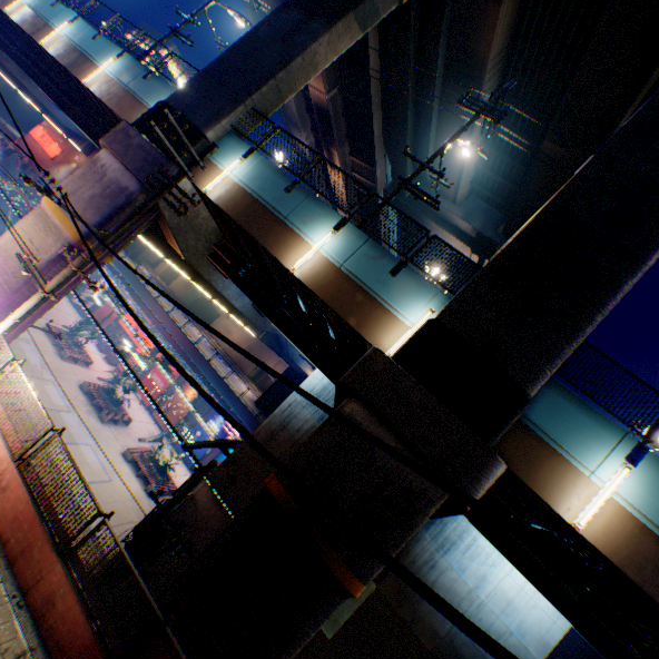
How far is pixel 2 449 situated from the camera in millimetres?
8566

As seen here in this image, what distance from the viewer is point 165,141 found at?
8.67 metres

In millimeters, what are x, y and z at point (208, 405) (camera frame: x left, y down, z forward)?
(11158, 7034, 32621)

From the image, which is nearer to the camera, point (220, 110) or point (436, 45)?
point (220, 110)

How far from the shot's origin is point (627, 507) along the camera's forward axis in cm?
797

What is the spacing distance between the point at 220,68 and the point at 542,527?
19759 millimetres

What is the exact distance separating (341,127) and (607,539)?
107 feet

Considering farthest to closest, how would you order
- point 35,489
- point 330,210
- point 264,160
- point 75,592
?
point 264,160, point 330,210, point 35,489, point 75,592

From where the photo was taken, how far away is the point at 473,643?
1444cm

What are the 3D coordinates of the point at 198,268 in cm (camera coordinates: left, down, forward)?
(615, -283, 1671)

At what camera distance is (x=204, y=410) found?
3255 cm

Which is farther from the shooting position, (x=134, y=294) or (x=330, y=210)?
(x=134, y=294)

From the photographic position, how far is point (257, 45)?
48.0ft

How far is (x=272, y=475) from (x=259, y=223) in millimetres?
8247

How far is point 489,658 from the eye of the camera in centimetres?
1420

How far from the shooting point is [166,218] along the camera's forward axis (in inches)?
544

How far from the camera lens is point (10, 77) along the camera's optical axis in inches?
1270

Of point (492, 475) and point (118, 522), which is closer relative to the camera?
point (492, 475)

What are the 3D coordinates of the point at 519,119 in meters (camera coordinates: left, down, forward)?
(-10.67, -11.82, 20.31)

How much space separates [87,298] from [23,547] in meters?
38.1

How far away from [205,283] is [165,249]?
3.55 m

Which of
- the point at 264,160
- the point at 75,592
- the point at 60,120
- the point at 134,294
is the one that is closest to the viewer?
the point at 75,592

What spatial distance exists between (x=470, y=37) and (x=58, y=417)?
3164cm
